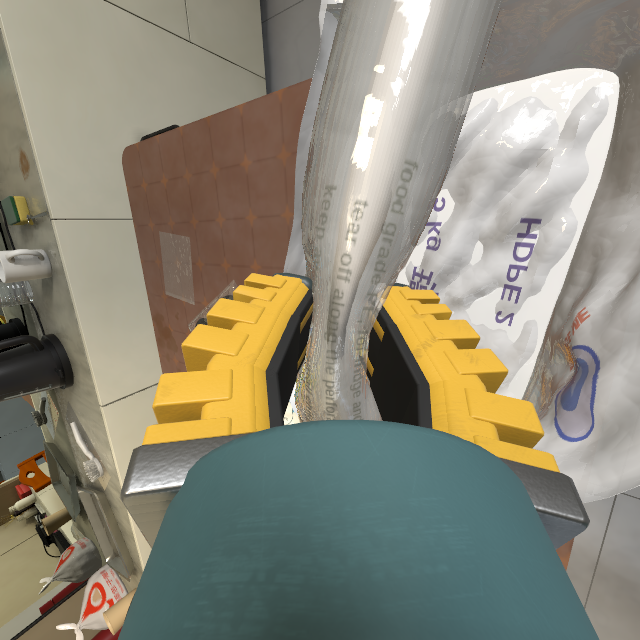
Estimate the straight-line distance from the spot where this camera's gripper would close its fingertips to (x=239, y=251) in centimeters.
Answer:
44.9

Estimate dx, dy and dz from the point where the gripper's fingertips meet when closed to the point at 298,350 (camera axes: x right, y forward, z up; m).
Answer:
(-0.014, -0.012, -0.007)

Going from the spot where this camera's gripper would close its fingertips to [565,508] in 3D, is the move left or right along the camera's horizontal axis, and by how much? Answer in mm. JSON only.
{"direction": "right", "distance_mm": 35}

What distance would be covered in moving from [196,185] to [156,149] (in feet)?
0.424

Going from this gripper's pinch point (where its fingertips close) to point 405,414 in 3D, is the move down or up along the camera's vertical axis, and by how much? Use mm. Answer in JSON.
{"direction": "down", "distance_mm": 22}

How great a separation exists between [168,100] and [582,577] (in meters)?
2.055

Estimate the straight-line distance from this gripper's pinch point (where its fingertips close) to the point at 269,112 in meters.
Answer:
0.426

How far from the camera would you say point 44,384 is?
0.935 metres

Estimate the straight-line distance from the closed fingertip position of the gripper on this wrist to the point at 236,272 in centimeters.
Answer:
46.1

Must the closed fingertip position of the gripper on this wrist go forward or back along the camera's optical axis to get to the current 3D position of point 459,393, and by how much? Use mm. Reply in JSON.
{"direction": "back", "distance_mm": 43}

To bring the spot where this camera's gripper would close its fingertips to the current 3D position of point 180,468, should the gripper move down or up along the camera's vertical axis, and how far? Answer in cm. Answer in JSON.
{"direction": "down", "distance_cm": 2.1}

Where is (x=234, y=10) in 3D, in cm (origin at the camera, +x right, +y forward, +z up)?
(-29.2, 107.9, 105.9)

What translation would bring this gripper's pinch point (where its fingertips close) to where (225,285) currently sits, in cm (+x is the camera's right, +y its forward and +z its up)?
(-17.8, 45.3, 6.6)

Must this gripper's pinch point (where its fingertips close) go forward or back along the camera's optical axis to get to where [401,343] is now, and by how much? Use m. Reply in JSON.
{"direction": "back", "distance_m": 0.026}

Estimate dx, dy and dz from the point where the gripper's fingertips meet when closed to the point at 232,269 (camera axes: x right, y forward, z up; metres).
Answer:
(-0.159, 0.431, 0.091)

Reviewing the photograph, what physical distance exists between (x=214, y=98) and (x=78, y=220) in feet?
2.015

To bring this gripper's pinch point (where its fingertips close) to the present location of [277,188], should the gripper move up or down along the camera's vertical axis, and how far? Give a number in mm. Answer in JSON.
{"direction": "up", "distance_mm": 191}

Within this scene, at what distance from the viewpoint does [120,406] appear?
943 millimetres

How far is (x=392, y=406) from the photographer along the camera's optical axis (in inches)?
3.76

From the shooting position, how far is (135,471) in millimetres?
52
